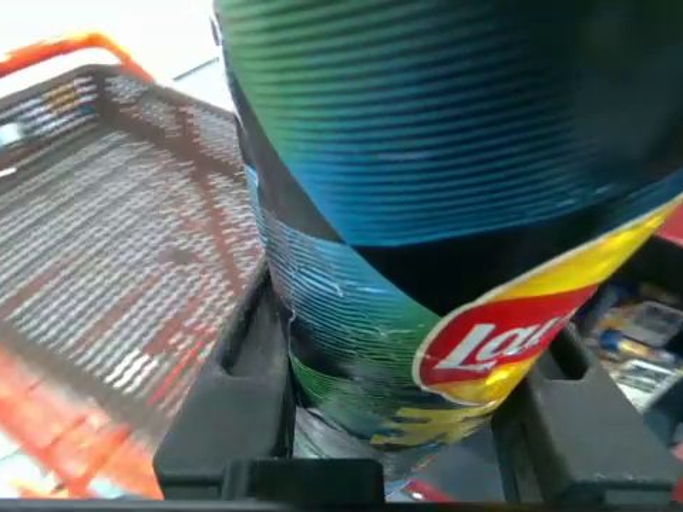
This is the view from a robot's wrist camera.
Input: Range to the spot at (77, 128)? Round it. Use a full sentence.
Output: The z-distance from the camera to the spot at (77, 128) is 57 cm.
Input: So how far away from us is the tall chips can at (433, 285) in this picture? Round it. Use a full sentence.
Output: The tall chips can at (433, 285) appears at a camera distance of 5 cm.
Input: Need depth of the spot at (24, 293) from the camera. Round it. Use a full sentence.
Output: From where the picture was taken, the spot at (24, 293) is about 45 cm away.
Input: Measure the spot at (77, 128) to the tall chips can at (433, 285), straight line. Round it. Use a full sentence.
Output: In the real scene, the spot at (77, 128) and the tall chips can at (433, 285) are separated by 64 cm, point to point.
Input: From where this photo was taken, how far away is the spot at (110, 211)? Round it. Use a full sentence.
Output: From the viewpoint of this photo, the spot at (110, 211) is 52 cm away.
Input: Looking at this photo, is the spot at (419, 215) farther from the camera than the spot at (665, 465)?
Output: Nope
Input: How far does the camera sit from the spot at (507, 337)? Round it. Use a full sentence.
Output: The distance between the lens and the spot at (507, 337) is 6 cm.
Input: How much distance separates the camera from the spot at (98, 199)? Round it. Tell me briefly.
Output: The scene depth at the spot at (98, 199) is 53 cm.
